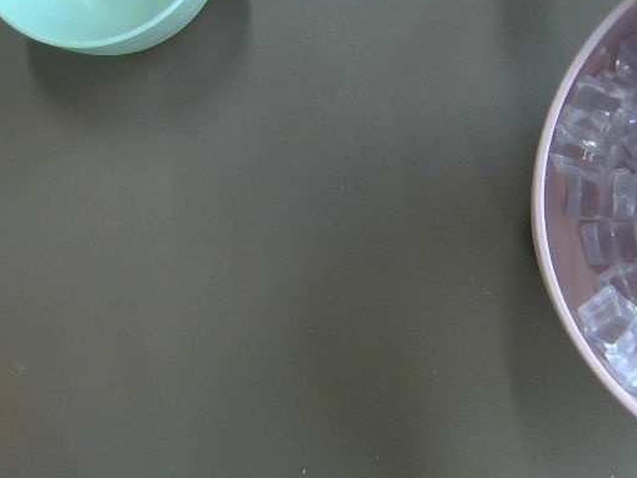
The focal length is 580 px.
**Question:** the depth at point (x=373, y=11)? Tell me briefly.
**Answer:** In this image, the depth of point (x=373, y=11) is roughly 0.320 m.

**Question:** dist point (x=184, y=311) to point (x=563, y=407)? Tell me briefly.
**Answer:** The distance from point (x=184, y=311) to point (x=563, y=407) is 0.207 m.

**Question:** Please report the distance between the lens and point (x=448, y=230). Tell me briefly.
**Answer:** Measured from the camera, point (x=448, y=230) is 0.309 m away.

